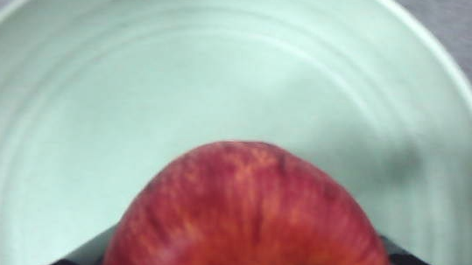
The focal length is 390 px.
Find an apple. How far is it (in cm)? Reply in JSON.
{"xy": [240, 235], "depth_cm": 7.4}
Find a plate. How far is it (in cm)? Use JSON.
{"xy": [158, 48], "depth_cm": 16.4}
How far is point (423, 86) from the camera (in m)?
0.139
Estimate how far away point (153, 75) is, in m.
0.162
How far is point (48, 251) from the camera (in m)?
0.148
